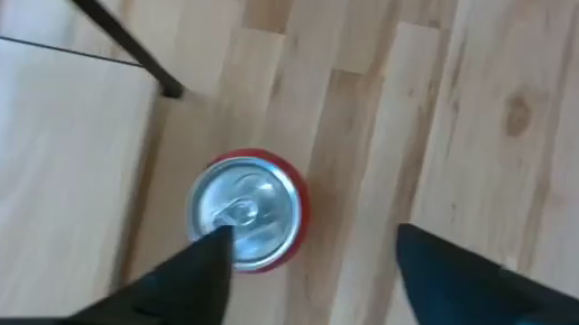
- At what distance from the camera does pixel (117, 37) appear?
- 19.6 cm
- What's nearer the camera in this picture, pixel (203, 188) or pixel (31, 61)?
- Pixel (203, 188)
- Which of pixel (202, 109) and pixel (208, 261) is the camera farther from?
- Pixel (202, 109)
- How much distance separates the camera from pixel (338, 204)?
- 29.0 cm
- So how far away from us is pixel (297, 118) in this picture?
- 29.7 cm
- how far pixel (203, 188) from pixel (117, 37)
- 9.7 cm
